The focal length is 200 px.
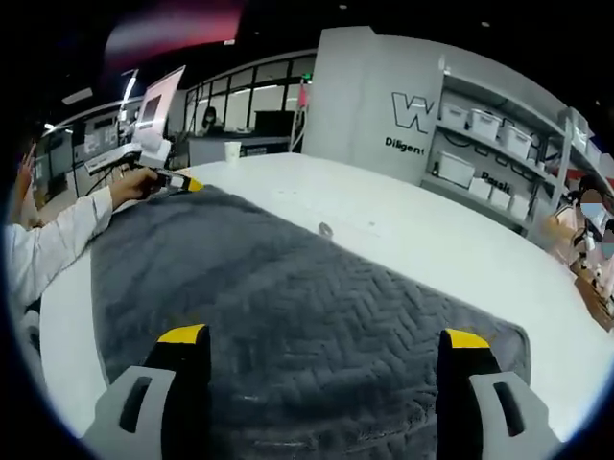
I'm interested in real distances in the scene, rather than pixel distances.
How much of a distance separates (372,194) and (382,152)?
2139 mm

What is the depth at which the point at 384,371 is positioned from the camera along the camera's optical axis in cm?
13.6

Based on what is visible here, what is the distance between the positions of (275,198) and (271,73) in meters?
4.39

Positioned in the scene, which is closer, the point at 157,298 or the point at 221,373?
the point at 221,373

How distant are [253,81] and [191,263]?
4925 mm

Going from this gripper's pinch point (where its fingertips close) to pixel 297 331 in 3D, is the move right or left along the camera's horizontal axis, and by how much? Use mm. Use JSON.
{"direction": "left", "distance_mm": 29}

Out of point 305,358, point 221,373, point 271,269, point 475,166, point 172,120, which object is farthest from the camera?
point 172,120

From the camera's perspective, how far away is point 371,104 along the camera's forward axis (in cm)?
213.6

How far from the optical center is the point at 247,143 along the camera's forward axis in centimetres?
215.1

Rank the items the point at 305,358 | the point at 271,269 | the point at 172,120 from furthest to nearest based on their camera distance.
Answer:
the point at 172,120, the point at 271,269, the point at 305,358

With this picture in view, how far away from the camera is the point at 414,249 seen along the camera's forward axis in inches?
12.88

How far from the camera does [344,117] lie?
2331mm

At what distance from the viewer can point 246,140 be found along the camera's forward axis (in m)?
2.10

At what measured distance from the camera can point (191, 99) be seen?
463.4cm

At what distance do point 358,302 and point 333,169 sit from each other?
2.355 feet

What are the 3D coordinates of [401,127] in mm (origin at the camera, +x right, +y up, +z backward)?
(1039, 1385, -2108)

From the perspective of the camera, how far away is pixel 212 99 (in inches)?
165.03

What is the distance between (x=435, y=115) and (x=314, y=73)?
5.620ft

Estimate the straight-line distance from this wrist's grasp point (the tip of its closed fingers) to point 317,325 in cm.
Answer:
5.3

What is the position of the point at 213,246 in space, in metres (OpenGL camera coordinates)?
(-0.141, -0.010, -0.250)

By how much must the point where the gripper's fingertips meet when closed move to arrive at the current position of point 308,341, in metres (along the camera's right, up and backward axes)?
(-0.019, -0.032, -0.030)

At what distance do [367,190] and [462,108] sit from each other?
224.9 centimetres

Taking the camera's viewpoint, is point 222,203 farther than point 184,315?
Yes

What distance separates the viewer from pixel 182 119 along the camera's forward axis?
197.07 inches

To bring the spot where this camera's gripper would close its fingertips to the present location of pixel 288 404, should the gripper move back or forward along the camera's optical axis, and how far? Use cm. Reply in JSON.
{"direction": "back", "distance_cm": 2.1}

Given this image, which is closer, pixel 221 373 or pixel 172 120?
pixel 221 373

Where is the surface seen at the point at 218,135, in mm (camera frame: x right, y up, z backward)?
(-1316, 1369, -2204)
